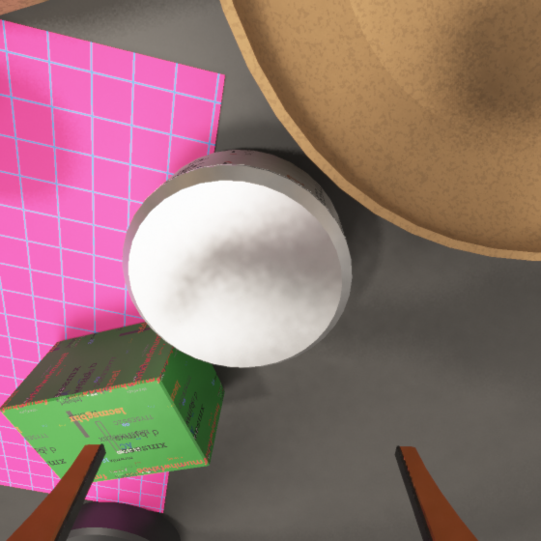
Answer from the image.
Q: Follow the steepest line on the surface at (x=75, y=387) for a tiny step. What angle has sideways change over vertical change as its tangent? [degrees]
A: 0 deg
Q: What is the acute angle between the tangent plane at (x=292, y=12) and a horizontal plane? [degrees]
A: 32 deg
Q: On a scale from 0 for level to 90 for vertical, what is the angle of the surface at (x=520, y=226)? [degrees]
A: 47 deg
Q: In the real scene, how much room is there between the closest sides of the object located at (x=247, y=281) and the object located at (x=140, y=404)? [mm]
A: 4 millimeters
